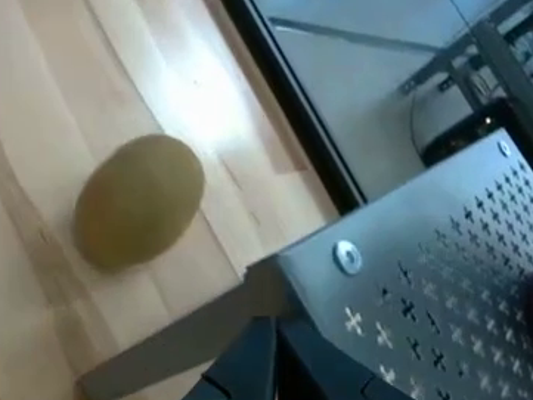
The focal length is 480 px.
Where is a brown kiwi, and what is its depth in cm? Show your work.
Pixel: (138, 200)
Edges: (100, 165), (176, 241)
Apparent span = sqrt((176 - 100)**2 + (241 - 165)**2) = 107 px
Physical span ~ 4.9 cm
Depth = focal length * physical span / apparent span = 480 * 4.9 / 107 = 22.0 cm
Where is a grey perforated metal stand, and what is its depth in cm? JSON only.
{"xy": [433, 337], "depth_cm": 13.3}
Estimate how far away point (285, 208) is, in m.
0.342
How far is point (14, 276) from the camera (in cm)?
20.9
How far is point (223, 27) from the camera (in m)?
0.391
